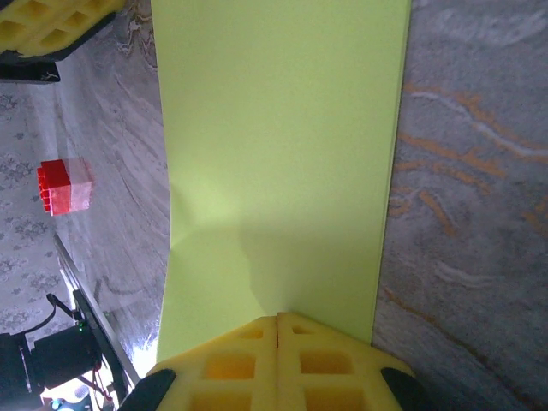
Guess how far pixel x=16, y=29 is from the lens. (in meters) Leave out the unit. 0.109
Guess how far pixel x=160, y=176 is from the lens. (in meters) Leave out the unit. 0.145
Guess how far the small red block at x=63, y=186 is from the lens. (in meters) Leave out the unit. 0.336
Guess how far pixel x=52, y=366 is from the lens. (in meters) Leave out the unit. 0.388
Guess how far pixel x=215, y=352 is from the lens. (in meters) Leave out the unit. 0.071
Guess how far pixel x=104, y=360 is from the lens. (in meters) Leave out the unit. 0.392
